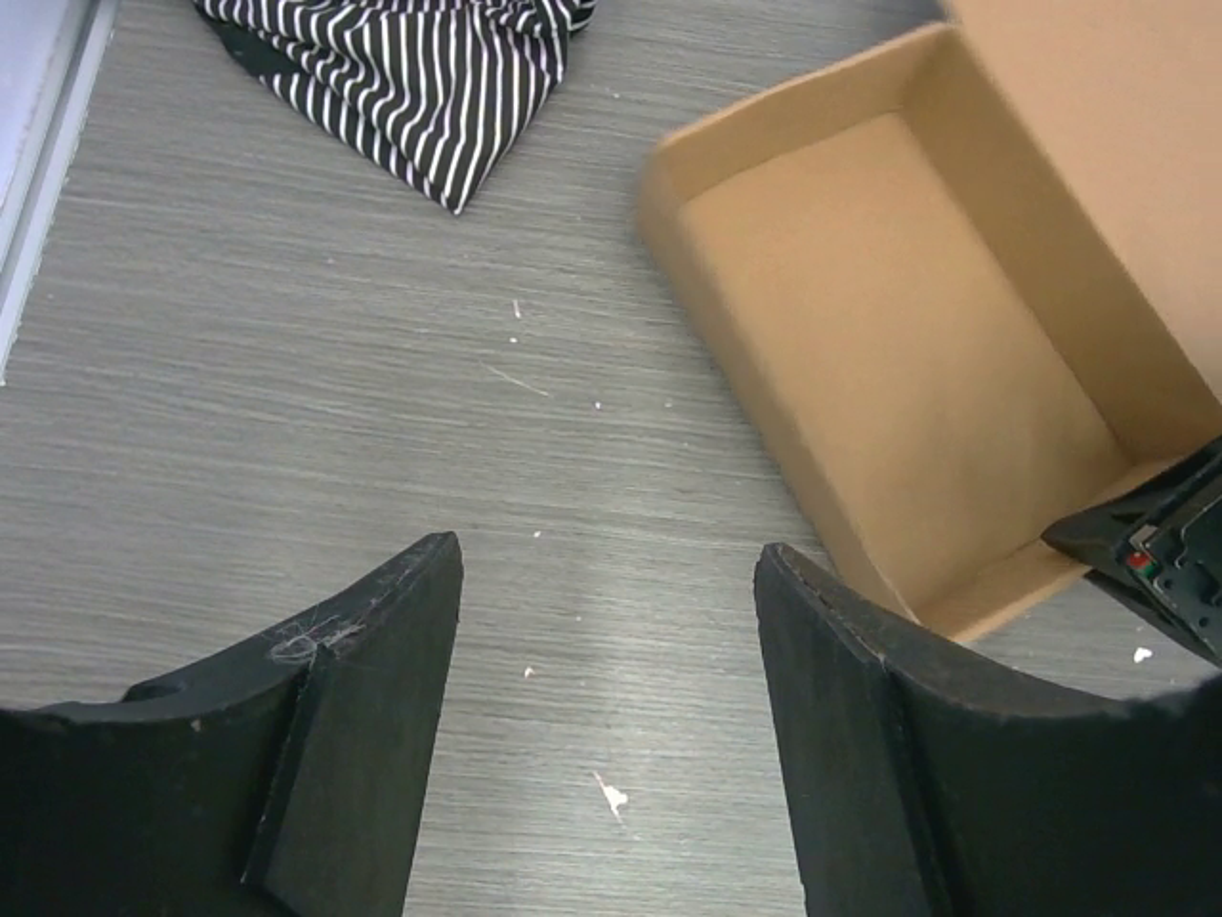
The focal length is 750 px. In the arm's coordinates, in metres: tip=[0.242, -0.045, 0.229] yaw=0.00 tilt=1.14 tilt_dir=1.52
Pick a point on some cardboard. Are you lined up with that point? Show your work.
Cardboard: pixel (951, 367)
Spot straight below the gripper: (561, 611)
Error right in the picture ≈ 0.210 m
Error up in the picture ≈ 0.132 m
Picture right, in the arm's axes = (cos(yaw), sin(yaw)) = (cos(0.00), sin(0.00)) = (1.000, 0.000)
Picture up, in the arm's axes = (-sin(yaw), cos(yaw)) = (0.000, 1.000)
Move = error right × picture right + error up × picture up = 0.210 × (1.000, 0.000) + 0.132 × (0.000, 1.000) = (0.210, 0.132) m
Goal = tip + move = (0.242, -0.045) + (0.210, 0.132) = (0.452, 0.087) m
Length of the move = √(0.210² + 0.132²) = 0.248 m
Lined up (within 0.02 m)? 0.248 ≥ 0.02, so no
